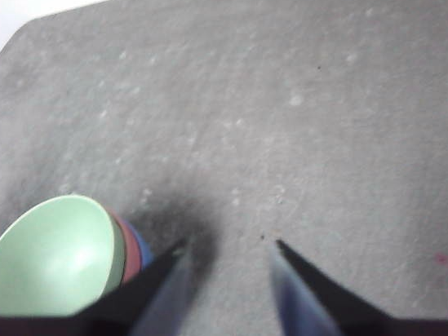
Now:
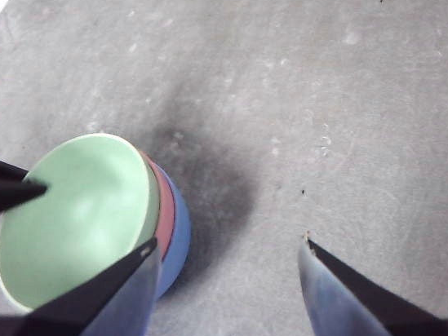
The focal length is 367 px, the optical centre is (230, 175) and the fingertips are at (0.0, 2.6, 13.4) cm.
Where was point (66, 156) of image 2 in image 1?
[37, 219]
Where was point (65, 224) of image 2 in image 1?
[39, 284]
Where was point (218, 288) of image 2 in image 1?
[188, 335]
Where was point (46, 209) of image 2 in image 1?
[20, 270]
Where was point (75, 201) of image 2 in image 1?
[48, 261]
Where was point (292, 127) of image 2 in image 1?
[250, 179]
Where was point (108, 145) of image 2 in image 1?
[76, 205]
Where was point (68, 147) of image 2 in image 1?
[39, 210]
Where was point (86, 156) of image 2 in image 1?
[55, 218]
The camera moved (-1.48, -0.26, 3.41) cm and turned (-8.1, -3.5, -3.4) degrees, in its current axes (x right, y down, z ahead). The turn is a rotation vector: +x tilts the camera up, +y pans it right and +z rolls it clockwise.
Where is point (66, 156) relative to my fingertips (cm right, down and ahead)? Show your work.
Match in image 1: (37, 219)
Lens distortion: small
With the camera's turn undone = (37, 219) rotated by (8.1, 3.5, 3.4) degrees = (65, 156)
Parallax in x = 65 - 66 = -1 px, too small to triangulate
Depth by eye: about 31.9 cm
Right of the camera: about -14.1 cm
Down from the camera: about -1.7 cm
Offset = (right, down, depth) - fingertips = (-14.1, -1.7, 31.9) - (0.0, 2.6, 13.4) = (-14.1, -4.3, 18.5) cm
Would closing now pinch that exact spot? no
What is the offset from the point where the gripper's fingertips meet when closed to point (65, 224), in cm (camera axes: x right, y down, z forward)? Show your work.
Match in image 1: (39, 284)
Lens distortion: small
With the camera's turn undone = (39, 284) rotated by (8.1, 3.5, 3.4) degrees = (67, 217)
Parallax in y = 217 - 224 = -7 px, too small to triangulate
Depth by eye: about 33.3 cm
Right of the camera: about -14.8 cm
Down from the camera: about 4.4 cm
Offset = (right, down, depth) - fingertips = (-14.8, 4.4, 33.3) - (0.0, 2.6, 13.4) = (-14.8, 1.8, 19.9) cm
Would closing now pinch that exact spot? no
